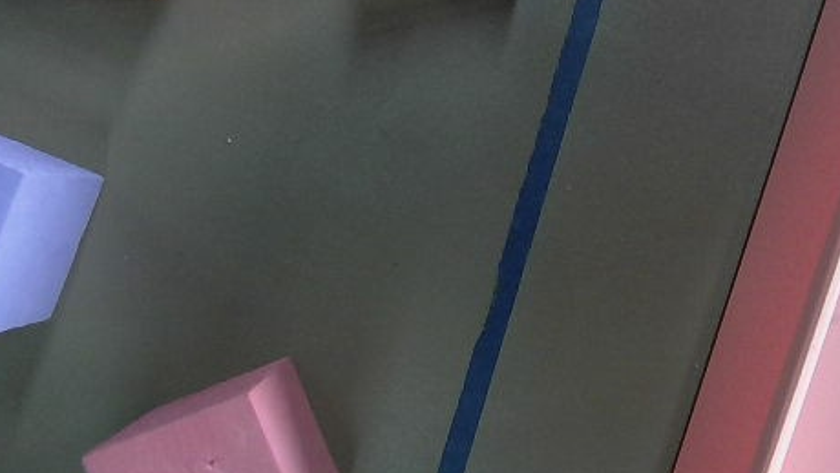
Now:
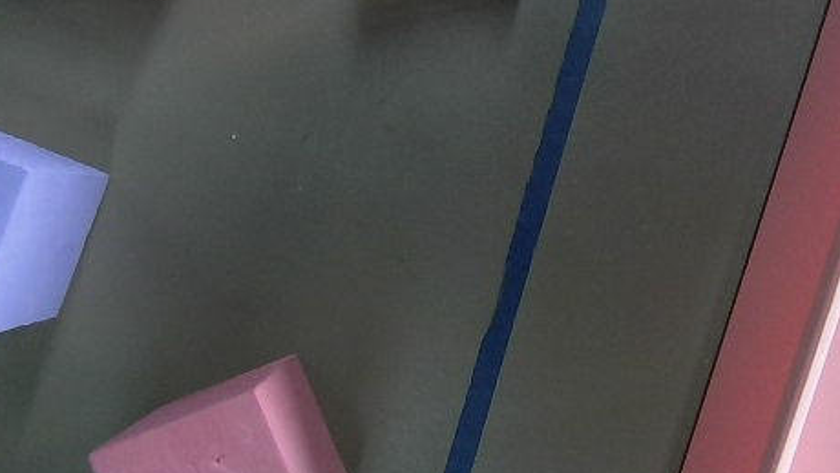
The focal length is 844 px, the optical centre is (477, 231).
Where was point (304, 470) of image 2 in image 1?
out of view
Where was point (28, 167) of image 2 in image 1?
[24, 169]
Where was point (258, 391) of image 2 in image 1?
[252, 394]
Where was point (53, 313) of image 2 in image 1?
[47, 315]
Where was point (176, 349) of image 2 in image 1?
[169, 352]
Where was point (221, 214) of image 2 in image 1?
[216, 217]
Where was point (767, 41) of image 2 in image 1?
[760, 49]
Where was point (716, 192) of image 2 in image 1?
[708, 199]
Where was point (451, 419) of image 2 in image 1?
[444, 422]
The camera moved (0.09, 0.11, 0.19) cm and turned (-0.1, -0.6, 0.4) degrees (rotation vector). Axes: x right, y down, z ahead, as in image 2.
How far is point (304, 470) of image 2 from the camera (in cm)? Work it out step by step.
Match in image 1: out of view, so can't triangulate
Estimated depth ≈ 28.1 cm
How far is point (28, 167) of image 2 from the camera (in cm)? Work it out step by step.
Match in image 1: (24, 169)
Lens distortion: small
With the camera's turn undone = (24, 169) rotated by (0.1, 0.6, -0.4) degrees = (35, 171)
Shift in x = 35 − 28 = 7 px, too small to triangulate
Estimated depth ≈ 27.3 cm
